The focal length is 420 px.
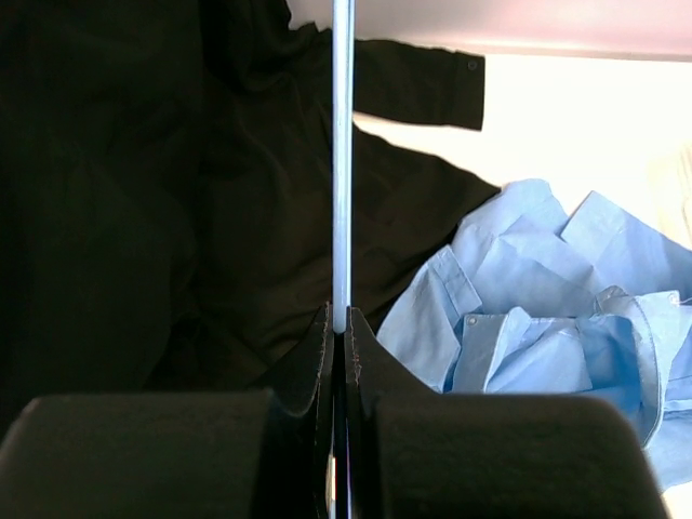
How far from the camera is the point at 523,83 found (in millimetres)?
580

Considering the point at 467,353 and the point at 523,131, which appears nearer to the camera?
the point at 467,353

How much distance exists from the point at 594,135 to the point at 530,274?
24.6 cm

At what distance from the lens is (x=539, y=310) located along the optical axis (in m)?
0.461

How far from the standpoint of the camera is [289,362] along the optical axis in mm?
93

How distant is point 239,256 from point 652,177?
1.775 feet

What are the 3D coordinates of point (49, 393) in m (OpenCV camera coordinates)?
(-0.122, 0.053, 0.171)

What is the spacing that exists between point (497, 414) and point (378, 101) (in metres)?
0.562

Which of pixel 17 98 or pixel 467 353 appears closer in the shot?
pixel 17 98

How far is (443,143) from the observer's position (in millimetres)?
550

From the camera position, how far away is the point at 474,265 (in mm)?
483

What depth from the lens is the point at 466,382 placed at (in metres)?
0.386

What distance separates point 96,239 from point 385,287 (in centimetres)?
32.4

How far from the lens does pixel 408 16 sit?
557 mm

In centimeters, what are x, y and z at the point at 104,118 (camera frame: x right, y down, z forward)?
(-11.6, -6.9, 20.0)

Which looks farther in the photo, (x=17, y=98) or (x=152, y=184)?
(x=152, y=184)

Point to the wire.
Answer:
[343,162]

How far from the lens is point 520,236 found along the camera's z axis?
48.1cm
